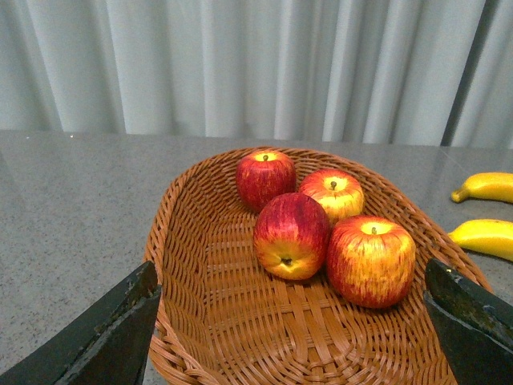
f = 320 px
i need the depth for the apple basket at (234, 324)
Give it in centimeters. No need to be exact. Write numbers in words.
twenty-four centimetres

Should the hand be moved left or right to match up with the apple basket?
left

In the gripper frame, where vertically is the apple basket compared with the gripper's line of pointing? Give it in centimeters. No need to be exact. Write numbers in words.
down by fourteen centimetres

